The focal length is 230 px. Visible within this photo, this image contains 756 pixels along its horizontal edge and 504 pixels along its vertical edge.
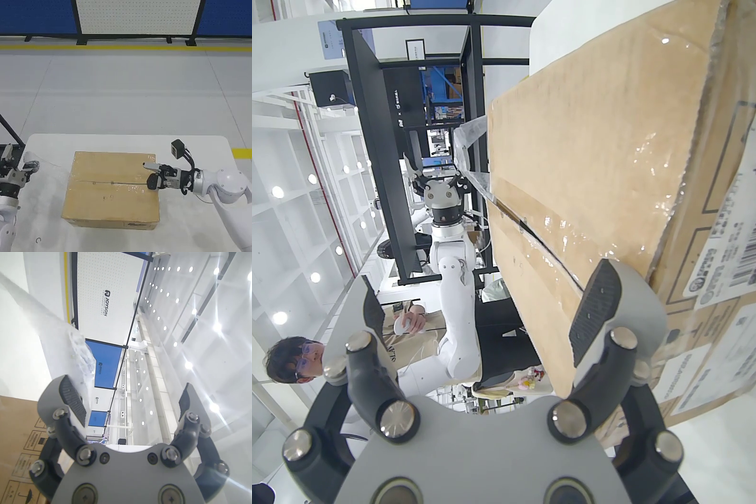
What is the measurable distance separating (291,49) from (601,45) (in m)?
5.05

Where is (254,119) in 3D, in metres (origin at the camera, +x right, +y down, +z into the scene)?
(-4.040, -2.140, 3.239)

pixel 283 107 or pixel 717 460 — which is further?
pixel 283 107

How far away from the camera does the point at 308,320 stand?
3.82 metres

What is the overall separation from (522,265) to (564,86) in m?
0.16

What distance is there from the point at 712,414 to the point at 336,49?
4.96 meters

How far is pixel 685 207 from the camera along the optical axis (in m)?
0.07

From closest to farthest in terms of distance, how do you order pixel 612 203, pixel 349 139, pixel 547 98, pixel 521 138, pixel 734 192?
1. pixel 734 192
2. pixel 612 203
3. pixel 547 98
4. pixel 521 138
5. pixel 349 139

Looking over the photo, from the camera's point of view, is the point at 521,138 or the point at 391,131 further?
the point at 391,131

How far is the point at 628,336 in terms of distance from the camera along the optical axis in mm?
72

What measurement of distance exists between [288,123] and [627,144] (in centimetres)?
628.4

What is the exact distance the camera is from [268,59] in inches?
110.86

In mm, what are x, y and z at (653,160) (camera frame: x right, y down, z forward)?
(53, -32, 80)

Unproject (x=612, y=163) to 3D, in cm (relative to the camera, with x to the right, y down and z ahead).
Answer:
(4.7, -3.8, 10.1)

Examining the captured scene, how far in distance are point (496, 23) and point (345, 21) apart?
0.41 meters

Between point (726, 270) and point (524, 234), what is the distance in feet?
0.49

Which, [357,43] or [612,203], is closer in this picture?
[612,203]

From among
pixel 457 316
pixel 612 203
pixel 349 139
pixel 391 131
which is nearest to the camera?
pixel 612 203

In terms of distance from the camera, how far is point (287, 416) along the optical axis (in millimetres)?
2510

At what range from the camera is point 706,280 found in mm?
92

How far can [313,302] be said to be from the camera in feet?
13.27

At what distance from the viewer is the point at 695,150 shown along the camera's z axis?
0.221 feet

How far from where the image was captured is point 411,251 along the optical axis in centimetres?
91.7
